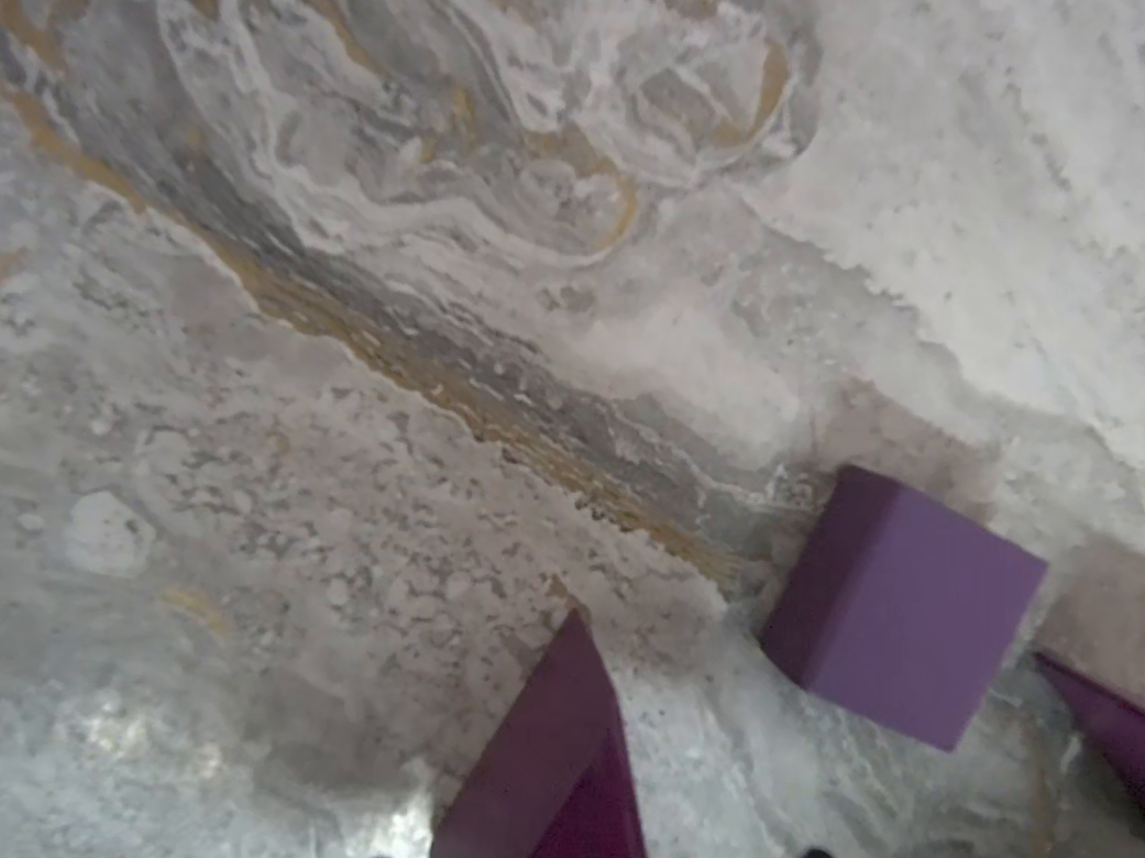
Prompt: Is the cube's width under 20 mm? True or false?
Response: False

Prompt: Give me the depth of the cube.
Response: 101 mm

